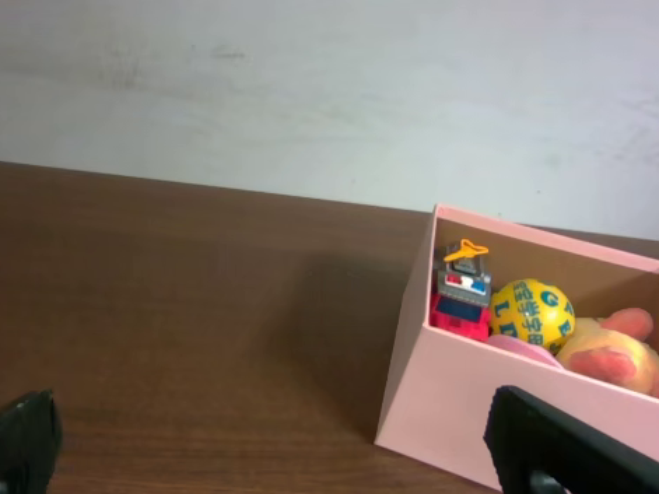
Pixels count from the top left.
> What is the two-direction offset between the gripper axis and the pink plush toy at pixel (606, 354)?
21.9 cm to the right, then 12.1 cm down
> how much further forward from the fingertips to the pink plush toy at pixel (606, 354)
16.9 cm
